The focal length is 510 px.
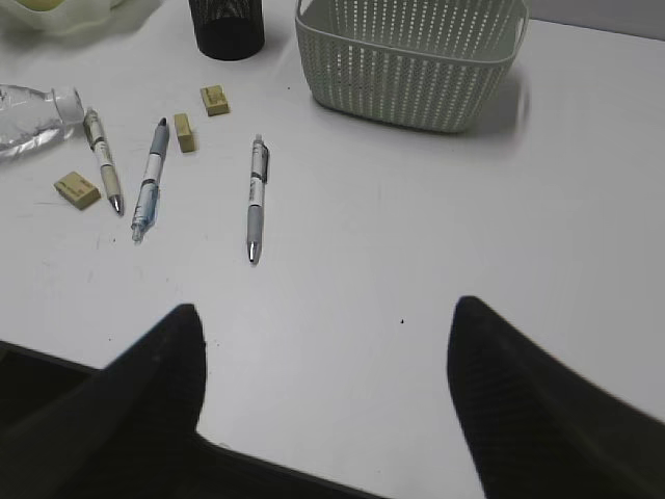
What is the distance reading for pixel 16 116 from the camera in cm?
49.3

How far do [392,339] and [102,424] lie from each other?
30.5 cm

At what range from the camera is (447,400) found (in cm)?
33.7

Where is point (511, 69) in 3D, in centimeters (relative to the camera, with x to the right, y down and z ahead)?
(19.8, -18.0, 57.4)

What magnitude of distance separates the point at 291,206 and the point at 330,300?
10.0 cm

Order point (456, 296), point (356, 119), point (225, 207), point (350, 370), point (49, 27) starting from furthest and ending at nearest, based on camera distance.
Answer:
point (49, 27), point (356, 119), point (225, 207), point (456, 296), point (350, 370)

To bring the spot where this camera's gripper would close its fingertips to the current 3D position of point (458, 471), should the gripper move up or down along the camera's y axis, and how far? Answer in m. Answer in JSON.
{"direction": "down", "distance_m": 0.121}

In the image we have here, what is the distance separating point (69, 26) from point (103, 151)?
219 millimetres

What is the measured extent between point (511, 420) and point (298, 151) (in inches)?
16.33

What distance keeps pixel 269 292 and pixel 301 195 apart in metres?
0.101

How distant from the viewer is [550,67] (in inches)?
22.77

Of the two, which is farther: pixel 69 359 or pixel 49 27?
pixel 49 27

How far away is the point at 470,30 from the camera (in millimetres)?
545

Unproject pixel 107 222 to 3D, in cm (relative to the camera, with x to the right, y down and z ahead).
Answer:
(-18.8, -0.6, 42.4)

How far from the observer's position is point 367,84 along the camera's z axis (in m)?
0.471

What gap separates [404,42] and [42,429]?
0.575 m

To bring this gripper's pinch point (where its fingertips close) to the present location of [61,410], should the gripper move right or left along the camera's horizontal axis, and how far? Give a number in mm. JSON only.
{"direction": "left", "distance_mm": 39}

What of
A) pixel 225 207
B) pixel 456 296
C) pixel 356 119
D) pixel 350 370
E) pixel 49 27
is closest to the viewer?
pixel 350 370

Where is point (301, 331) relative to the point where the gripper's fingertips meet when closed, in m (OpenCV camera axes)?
(-0.022, 0.047, 0.245)

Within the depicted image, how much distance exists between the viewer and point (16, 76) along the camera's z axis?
1.780ft

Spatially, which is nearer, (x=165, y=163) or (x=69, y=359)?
(x=69, y=359)

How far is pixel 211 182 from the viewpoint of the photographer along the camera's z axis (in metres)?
0.456

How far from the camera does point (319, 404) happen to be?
33.4cm

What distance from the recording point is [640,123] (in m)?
0.519

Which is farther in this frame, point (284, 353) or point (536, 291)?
point (536, 291)

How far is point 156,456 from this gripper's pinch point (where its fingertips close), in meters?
0.046

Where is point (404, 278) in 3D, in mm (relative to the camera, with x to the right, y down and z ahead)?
(54, 37, 396)
